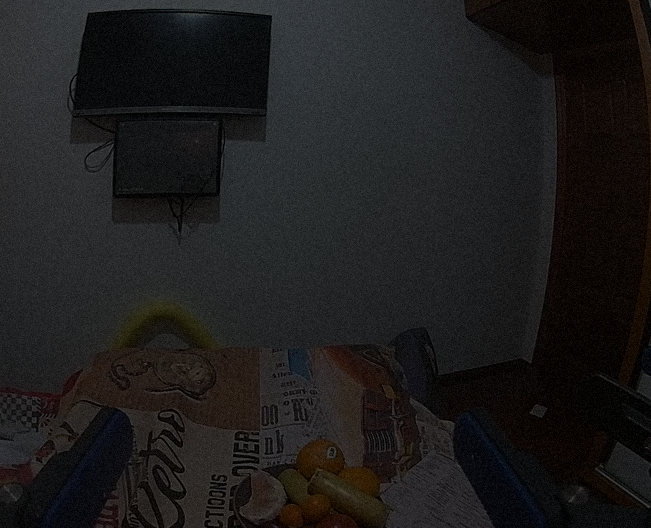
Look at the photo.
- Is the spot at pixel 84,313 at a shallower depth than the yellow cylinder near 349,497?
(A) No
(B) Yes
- (A)
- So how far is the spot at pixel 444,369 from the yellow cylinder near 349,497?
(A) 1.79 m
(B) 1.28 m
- (A)
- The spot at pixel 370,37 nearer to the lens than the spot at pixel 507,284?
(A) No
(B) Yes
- (B)
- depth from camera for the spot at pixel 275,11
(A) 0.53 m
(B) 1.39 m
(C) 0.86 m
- (B)
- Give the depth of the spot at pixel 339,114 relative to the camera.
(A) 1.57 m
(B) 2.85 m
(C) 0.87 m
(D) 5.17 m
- (A)
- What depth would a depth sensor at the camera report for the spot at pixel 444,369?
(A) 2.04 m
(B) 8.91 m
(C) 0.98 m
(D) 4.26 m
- (A)
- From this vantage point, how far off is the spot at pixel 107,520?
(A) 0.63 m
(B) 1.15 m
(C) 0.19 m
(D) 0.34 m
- (D)
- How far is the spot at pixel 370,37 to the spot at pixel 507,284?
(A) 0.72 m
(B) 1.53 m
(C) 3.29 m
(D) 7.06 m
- (B)
